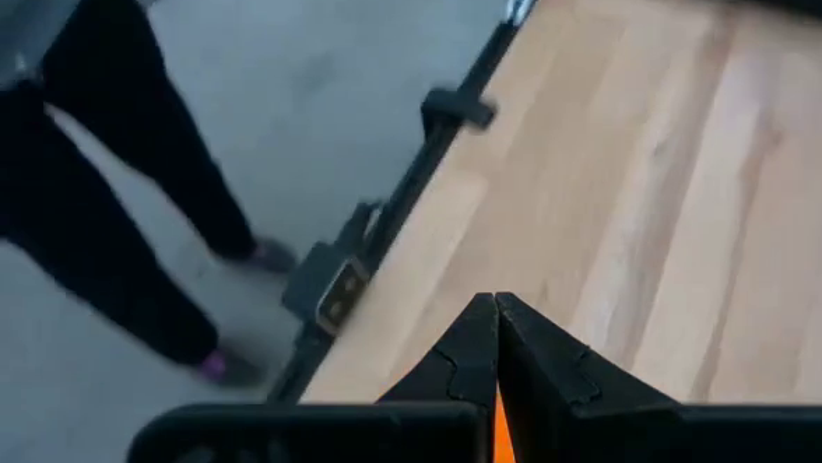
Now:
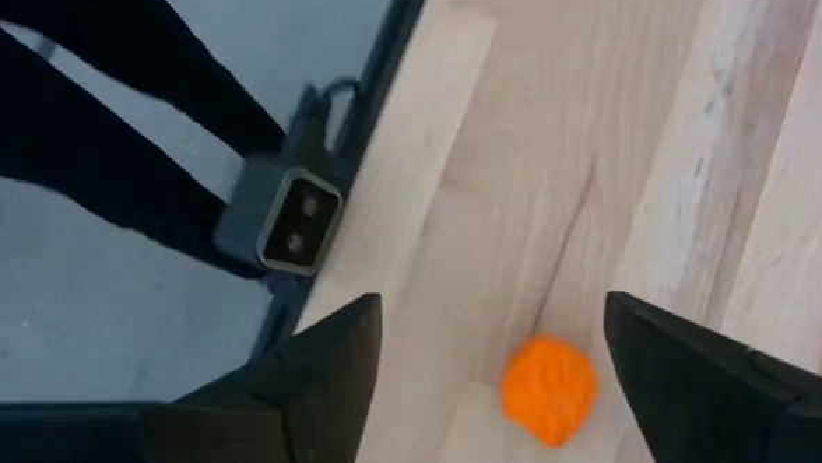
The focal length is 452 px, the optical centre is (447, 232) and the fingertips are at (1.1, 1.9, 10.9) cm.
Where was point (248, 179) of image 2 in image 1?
[315, 255]
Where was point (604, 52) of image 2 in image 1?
[557, 214]
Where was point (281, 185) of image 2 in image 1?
[342, 264]
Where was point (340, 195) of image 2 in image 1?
[366, 281]
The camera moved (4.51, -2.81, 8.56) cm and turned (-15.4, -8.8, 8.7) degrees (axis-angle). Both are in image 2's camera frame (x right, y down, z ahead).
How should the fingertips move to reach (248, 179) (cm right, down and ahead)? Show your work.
Match in image 1: (315, 255)
Lens distortion: small
Corrected for the turn = (315, 255) rotated by (15.4, 8.8, -8.7) degrees = (382, 148)
Shift in x = 382 − 248 = 134 px
Pixels from centre = 382 − 447 = -65 px
Depth = (focal length × move right − pixels from centre × move ahead) ÷ shift = (452 × 4.51 − (-65) × 8.56) ÷ 134 = (2038.52 − (-556.4)) ÷ 134 = 2594.92 ÷ 134 = 19.4 cm
Right of the camera = (x − centre x) × depth ÷ focal length = (248 − 447) × 19.4 ÷ 452 = -8.5 cm
Down from the camera = (y − centre y) × depth ÷ focal length = (179 − 232) × 19.4 ÷ 452 = -2.3 cm
From the fingertips = (right, down, depth) − fingertips = (-8.5, -2.3, 19.4) − (1.1, 1.9, 10.9) = (-9.6, -4.2, 8.5) cm
Between the fingers? no
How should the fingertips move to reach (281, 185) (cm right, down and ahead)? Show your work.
Match in image 1: (342, 264)
Lens distortion: small
Corrected for the turn = (342, 264) rotated by (15.4, 8.8, -8.7) degrees = (409, 152)
Shift in x = 409 − 281 = 128 px
Pixels from centre = 409 − 447 = -38 px
Depth = (focal length × move right − pixels from centre × move ahead) ÷ shift = (452 × 4.51 − (-38) × 8.56) ÷ 128 = (2038.52 − (-325.28)) ÷ 128 = 2363.8 ÷ 128 = 18.5 cm
Right of the camera = (x − centre x) × depth ÷ focal length = (281 − 447) × 18.5 ÷ 452 = -6.8 cm
Down from the camera = (y − centre y) × depth ÷ focal length = (185 − 232) × 18.5 ÷ 452 = -1.9 cm
From the fingertips = (right, down, depth) − fingertips = (-6.8, -1.9, 18.5) − (1.1, 1.9, 10.9) = (-7.9, -3.8, 7.6) cm
Between the fingers? no
